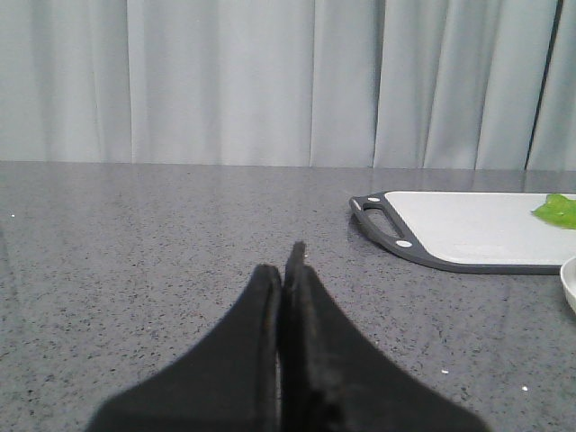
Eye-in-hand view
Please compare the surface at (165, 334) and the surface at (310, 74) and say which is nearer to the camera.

The surface at (165, 334).

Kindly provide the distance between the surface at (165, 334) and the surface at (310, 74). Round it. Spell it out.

Fifty-five centimetres.

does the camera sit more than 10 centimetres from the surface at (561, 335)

Yes.

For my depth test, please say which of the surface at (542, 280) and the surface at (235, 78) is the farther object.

The surface at (235, 78).

